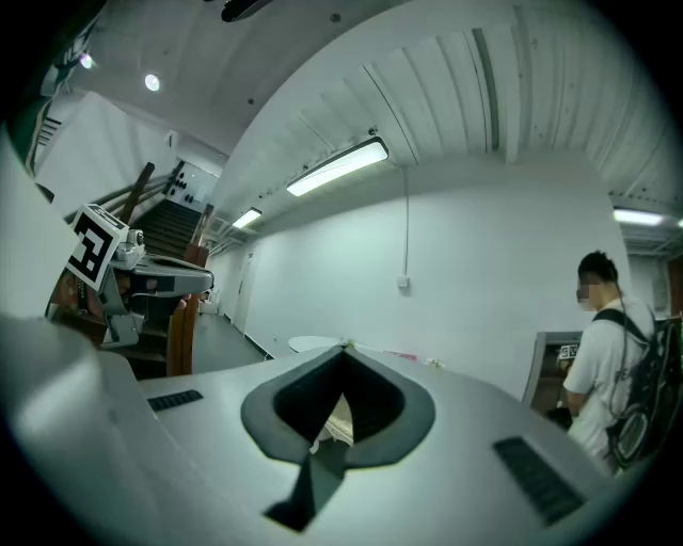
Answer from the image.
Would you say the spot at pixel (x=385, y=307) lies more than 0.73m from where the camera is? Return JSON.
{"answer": true}
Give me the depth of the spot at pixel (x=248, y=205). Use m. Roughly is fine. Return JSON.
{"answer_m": 2.64}
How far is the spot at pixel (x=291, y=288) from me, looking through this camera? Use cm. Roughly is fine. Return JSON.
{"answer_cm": 210}
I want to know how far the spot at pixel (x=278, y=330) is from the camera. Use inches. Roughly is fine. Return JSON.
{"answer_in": 82}
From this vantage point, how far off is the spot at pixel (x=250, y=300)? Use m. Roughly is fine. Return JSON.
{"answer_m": 2.87}
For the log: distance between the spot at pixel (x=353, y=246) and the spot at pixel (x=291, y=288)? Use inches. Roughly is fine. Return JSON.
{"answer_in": 41}
